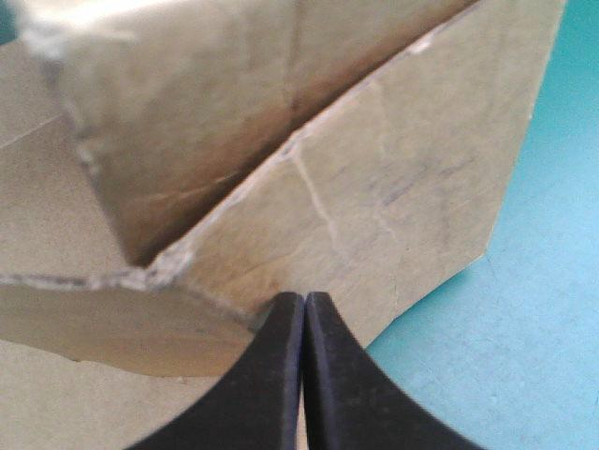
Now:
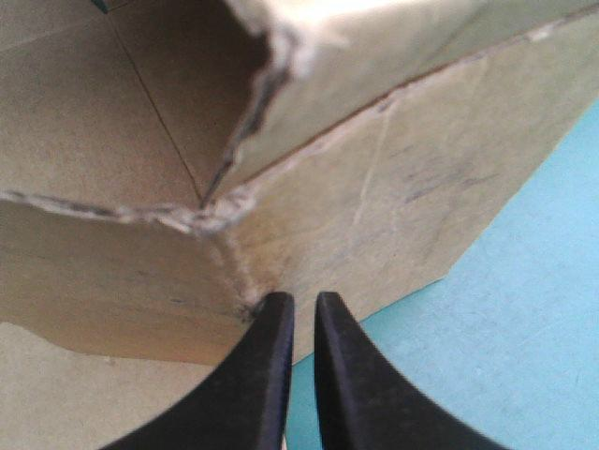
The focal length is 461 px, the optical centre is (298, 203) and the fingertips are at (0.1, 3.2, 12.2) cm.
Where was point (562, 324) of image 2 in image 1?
[580, 345]
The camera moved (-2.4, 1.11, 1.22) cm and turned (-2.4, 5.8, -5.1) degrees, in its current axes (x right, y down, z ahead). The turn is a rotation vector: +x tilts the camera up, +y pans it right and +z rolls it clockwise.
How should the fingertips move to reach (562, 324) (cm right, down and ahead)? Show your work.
Same point in image 1: (580, 345)
Lens distortion: small
Without the rotation = (580, 345) rotated by (2.4, -5.8, 5.1) degrees = (505, 338)
Disparity in x = 505 - 562 = -57 px
Pixels from centre = 505 - 298 = 207 px
Depth = (focal length × move right - pixels from centre × move ahead) / disparity = (461 × (-2.4) - 207 × 1.22) / (-57) = (-1106.4 - 252.54) / (-57) = -1358.94 / (-57) = 23.8 cm
Right of the camera ≈ 13.4 cm
Down from the camera ≈ 6.2 cm
From the fingertips = (right, down, depth) - fingertips = (13.4, 6.2, 23.8) - (0.1, 3.2, 12.2) = (13.3, 3.0, 11.6) cm
Would closing now pinch that exact spot? no
